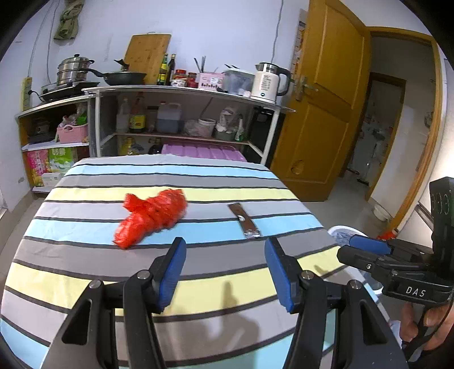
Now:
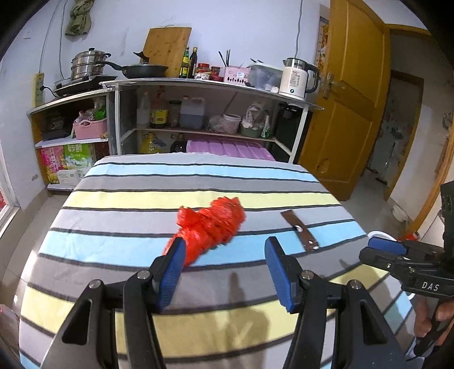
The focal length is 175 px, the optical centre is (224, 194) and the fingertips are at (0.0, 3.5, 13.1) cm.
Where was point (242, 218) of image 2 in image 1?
[183, 207]
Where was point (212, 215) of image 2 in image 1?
[153, 201]
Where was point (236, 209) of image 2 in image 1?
[176, 199]
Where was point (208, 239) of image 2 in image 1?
[150, 222]
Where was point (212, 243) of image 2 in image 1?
[153, 225]
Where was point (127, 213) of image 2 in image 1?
[95, 204]
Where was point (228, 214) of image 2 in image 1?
[167, 202]
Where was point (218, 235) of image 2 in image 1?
[158, 218]
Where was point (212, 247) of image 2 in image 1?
[154, 229]
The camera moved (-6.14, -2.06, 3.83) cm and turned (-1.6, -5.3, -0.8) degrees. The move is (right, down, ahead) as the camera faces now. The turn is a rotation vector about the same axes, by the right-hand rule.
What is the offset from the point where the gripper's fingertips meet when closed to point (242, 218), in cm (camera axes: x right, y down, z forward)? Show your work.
Same point in image 1: (183, 207)
Lens distortion: small
Corrected for the turn = (183, 207) rotated by (1.6, 5.3, 0.8) degrees = (200, 201)
Shift in x = 200 − 242 = -42 px
Pixels from centre = 200 − 224 = -24 px
Depth = (focal length × move right − pixels from centre × move ahead) ÷ shift = (175 × (-6.14) − (-24) × 3.83) ÷ (-42) = (-1074.5 − (-91.92)) ÷ (-42) = -982.58 ÷ (-42) = 23.4 cm
Right of the camera = (x − centre x) × depth ÷ focal length = (242 − 224) × 23.4 ÷ 175 = 2.4 cm
Down from the camera = (y − centre y) × depth ÷ focal length = (218 − 194) × 23.4 ÷ 175 = 3.2 cm
Offset = (right, down, depth) − fingertips = (2.4, 3.2, 23.4) − (0.0, 3.5, 13.1) = (2.4, -0.3, 10.3) cm
Between the fingers? no
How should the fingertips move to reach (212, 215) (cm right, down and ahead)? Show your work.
Same point in image 1: (153, 201)
Lens distortion: too large to triangulate
Estimated depth ≈ 19.8 cm
Right of the camera = (x − centre x) × depth ÷ focal length = (212 − 224) × 19.8 ÷ 175 = -1.4 cm
Down from the camera = (y − centre y) × depth ÷ focal length = (215 − 194) × 19.8 ÷ 175 = 2.4 cm
Offset = (right, down, depth) − fingertips = (-1.4, 2.4, 19.8) − (0.0, 3.5, 13.1) = (-1.4, -1.1, 6.7) cm
Between the fingers? no
